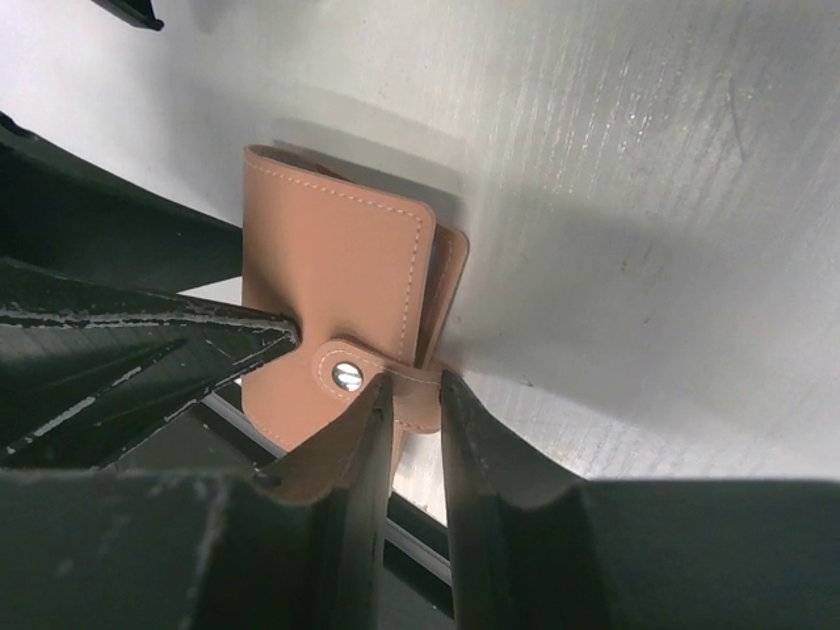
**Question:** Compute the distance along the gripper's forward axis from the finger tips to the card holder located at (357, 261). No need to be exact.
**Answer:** 2 centimetres.

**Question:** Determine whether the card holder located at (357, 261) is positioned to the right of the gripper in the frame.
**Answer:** No.

